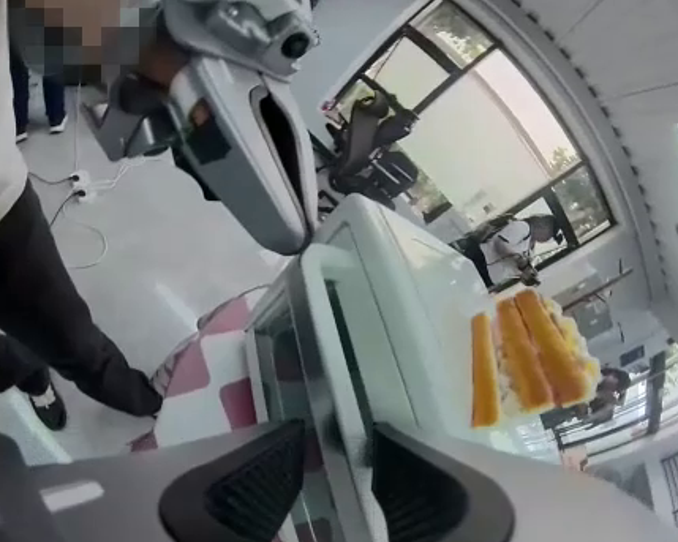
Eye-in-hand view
does the spot at <503, 122> exceed 100 centimeters in distance from the camera
Answer yes or no.
=> yes
What's the camera depth reading for the spot at <171, 269>? A rough figure will do.
=> The spot at <171, 269> sits about 108 centimeters away.
please estimate depth for the spot at <440, 89>
A rough figure will do.
=> Estimated at 239 centimeters.
Which is closer: the spot at <372, 318>, the spot at <188, 124>?
=> Looks like the spot at <188, 124>.
Distance of the spot at <185, 406> from the lens? A rough figure will do.
=> About 23 centimeters.
